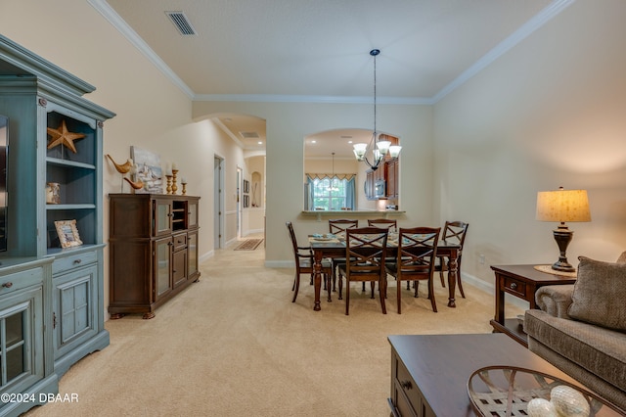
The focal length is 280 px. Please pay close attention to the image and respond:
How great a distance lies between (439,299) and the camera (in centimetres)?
340

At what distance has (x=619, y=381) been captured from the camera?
49.5 inches

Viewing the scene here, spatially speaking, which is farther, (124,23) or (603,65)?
(124,23)

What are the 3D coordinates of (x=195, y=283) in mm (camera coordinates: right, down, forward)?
(-1660, 1054, 4012)

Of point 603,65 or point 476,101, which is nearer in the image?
point 603,65

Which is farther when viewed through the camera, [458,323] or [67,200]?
[458,323]

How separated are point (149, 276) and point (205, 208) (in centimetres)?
290

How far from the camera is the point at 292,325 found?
268cm

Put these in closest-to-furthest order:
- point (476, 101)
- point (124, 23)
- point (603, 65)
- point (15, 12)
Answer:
point (15, 12) < point (603, 65) < point (124, 23) < point (476, 101)

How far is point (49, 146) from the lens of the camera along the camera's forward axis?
1991 millimetres

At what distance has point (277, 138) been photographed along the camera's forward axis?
489 centimetres

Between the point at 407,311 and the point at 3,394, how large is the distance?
9.88 feet

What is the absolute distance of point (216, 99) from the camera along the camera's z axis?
189 inches

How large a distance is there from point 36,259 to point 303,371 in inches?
68.8

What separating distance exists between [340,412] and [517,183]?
2961 millimetres

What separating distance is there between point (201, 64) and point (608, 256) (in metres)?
4.70

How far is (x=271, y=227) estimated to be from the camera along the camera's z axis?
488 centimetres

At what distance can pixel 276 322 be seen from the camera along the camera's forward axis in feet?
9.00

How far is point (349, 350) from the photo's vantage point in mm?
2223

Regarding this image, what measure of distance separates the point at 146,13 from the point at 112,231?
214 centimetres

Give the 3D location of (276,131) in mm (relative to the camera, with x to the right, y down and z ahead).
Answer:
(-629, -1316, 4883)

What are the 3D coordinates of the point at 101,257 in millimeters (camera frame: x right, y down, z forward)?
(-1656, 386, 2227)

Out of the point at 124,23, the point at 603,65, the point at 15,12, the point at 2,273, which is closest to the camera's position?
the point at 2,273
